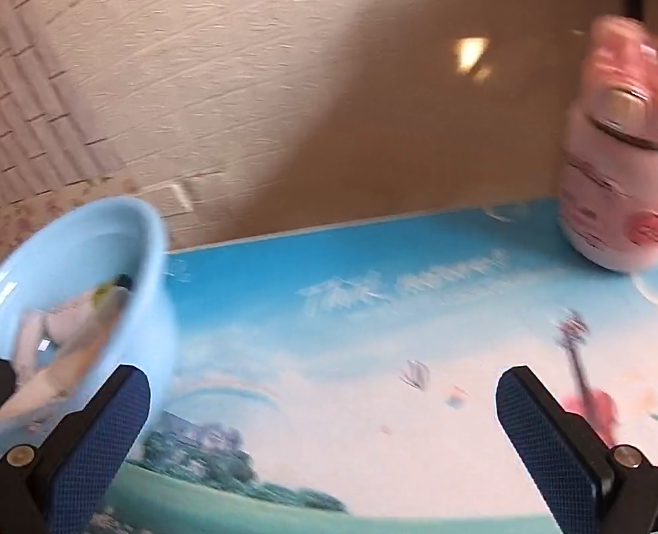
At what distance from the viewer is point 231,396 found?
26.6cm

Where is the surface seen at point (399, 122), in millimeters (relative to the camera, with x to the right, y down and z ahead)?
(137, -276, 748)

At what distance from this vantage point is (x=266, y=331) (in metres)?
0.298

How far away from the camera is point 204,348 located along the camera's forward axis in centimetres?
30.1

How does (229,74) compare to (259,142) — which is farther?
(259,142)

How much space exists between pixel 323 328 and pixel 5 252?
4.859 ft

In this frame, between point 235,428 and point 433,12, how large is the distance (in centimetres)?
66.6

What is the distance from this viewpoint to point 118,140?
2.659 ft

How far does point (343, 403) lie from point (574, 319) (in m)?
0.158

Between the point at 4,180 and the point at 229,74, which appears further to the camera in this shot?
the point at 4,180

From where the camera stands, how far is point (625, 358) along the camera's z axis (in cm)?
20.1

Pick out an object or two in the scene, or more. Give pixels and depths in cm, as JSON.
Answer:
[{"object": "squat pink cartoon-face jar", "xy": [628, 169], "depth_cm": 18.6}]

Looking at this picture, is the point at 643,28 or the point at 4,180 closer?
the point at 643,28

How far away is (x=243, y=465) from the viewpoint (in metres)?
0.228

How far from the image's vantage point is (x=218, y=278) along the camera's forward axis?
35.3 cm

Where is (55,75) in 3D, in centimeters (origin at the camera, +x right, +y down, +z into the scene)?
(-59.6, -40.8, 67.6)

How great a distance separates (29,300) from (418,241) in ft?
1.202

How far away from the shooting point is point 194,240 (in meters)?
1.043
